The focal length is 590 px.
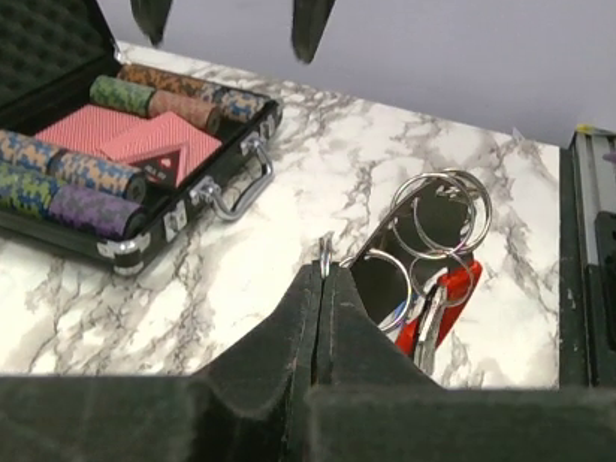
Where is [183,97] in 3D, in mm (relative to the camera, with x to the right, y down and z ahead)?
(-131, -141, 623)

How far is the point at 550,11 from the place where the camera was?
2.225 feet

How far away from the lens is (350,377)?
0.267 ft

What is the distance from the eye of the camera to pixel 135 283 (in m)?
0.465

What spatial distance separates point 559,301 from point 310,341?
447 millimetres

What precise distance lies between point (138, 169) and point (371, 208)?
21.9 centimetres

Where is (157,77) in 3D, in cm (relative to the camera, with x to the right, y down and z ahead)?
(-16.8, -17.3, 66.3)

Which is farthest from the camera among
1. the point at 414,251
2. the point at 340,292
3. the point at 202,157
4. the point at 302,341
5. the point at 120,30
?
the point at 120,30

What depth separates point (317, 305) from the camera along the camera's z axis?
11.7cm

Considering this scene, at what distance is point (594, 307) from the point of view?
0.481m

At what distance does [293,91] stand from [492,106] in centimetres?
26.8

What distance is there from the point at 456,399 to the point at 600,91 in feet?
2.614

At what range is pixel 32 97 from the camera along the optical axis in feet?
1.995

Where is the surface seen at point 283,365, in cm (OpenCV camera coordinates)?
(-0.3, 2.0, 8.7)

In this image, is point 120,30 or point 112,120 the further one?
point 120,30

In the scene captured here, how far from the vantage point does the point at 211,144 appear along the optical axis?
595 mm

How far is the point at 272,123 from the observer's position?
635mm

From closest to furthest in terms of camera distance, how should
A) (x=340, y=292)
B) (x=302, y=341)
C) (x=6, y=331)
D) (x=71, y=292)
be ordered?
(x=302, y=341) < (x=340, y=292) < (x=6, y=331) < (x=71, y=292)

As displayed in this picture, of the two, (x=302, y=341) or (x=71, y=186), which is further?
(x=71, y=186)

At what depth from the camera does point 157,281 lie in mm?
468

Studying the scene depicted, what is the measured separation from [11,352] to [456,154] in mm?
491

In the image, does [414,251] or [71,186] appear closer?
[414,251]

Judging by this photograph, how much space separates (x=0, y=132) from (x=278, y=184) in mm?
253
